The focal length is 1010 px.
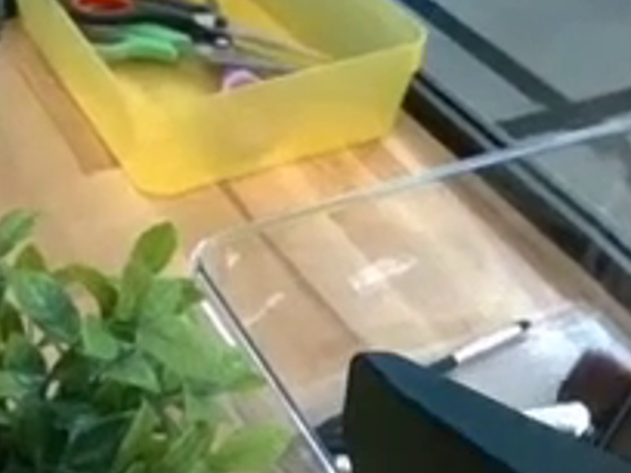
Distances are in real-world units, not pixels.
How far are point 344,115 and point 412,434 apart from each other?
52.0 cm

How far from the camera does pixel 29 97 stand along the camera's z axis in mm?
642

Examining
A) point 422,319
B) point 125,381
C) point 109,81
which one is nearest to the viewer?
point 125,381

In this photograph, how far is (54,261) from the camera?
20.77 inches

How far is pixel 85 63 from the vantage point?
60.1 cm

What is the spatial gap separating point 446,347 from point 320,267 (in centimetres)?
7.8

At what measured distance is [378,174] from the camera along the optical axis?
2.022 ft

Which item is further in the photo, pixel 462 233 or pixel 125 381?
pixel 462 233

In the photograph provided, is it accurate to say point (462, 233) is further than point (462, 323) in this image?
Yes

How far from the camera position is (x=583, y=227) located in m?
0.573

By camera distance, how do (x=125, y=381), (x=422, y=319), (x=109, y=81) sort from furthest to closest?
(x=109, y=81), (x=422, y=319), (x=125, y=381)

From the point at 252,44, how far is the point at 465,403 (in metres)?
0.631

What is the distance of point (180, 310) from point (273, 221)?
24.6cm

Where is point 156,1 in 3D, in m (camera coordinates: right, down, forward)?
(-0.111, -0.165, 0.703)

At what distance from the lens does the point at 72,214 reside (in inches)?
21.90

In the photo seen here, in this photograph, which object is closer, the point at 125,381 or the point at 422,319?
the point at 125,381

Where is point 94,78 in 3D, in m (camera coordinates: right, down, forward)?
(-0.132, -0.095, 0.598)

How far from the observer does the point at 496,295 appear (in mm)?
546

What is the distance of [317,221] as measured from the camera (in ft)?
1.893

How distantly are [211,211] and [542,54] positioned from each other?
1.995 m

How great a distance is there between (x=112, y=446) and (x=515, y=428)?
0.216 metres

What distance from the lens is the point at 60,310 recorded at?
0.964 feet

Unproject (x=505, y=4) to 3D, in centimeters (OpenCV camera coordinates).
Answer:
(43.6, -56.0, 262.3)
